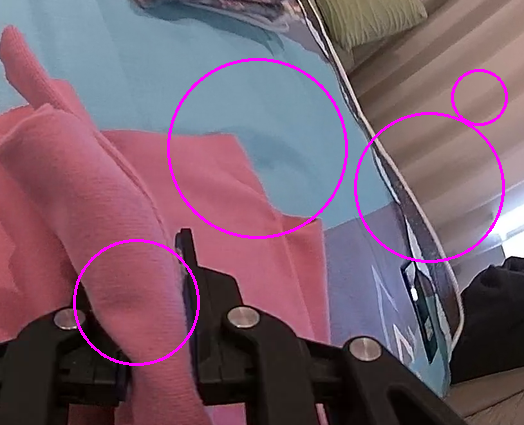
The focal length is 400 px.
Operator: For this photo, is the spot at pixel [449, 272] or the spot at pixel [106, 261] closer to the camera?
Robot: spot at pixel [106, 261]
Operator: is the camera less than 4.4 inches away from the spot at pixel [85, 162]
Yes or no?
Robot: Yes.
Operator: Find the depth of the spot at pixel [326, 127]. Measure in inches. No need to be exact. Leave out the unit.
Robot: 18
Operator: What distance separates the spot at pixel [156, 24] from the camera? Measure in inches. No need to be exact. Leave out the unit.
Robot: 10
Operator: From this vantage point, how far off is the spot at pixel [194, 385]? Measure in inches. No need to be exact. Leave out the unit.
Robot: 3
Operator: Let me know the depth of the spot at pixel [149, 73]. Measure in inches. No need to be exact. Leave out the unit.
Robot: 9
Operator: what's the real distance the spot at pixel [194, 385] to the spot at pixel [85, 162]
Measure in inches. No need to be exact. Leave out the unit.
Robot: 2
